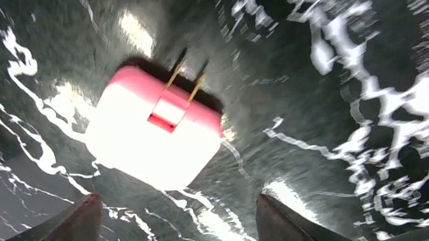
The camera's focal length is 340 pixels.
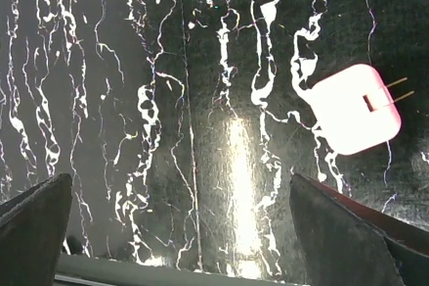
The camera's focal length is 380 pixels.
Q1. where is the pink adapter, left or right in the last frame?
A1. right

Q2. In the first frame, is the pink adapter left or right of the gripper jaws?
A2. left

